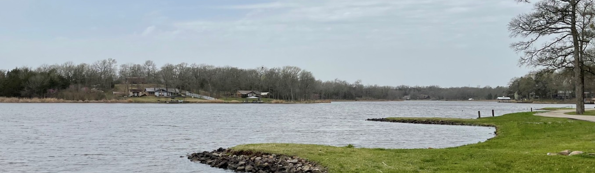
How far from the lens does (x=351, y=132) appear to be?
3859 cm

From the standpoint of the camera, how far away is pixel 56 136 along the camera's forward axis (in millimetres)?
35930

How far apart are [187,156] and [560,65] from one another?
31.3 meters

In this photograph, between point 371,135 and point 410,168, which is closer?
point 410,168

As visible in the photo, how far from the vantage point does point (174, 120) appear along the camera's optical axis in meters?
57.3

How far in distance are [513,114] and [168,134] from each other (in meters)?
33.4

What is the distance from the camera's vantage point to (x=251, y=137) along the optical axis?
34.9 meters

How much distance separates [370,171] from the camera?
47.8 ft

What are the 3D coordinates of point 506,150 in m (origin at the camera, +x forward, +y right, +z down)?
(18.09, 7.77, 2.39)

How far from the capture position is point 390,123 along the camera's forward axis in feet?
159

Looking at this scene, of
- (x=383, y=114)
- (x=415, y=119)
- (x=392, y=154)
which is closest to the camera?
(x=392, y=154)

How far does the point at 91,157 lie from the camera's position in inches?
948

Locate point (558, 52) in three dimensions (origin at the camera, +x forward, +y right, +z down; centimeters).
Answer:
(3891, 2077, -272)

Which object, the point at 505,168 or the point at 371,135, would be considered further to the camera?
the point at 371,135

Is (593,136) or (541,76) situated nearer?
(593,136)

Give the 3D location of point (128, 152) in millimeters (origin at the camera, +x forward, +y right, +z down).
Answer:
(26142, -9351, 3618)

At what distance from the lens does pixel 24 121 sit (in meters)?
53.2

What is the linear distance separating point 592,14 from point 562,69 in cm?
2011

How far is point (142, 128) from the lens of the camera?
4460 cm

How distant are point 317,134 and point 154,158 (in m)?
16.6

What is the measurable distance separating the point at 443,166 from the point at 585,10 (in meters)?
26.2

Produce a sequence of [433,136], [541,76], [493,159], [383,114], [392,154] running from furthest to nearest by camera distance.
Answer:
[383,114]
[541,76]
[433,136]
[392,154]
[493,159]

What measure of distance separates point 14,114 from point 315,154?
64874 millimetres
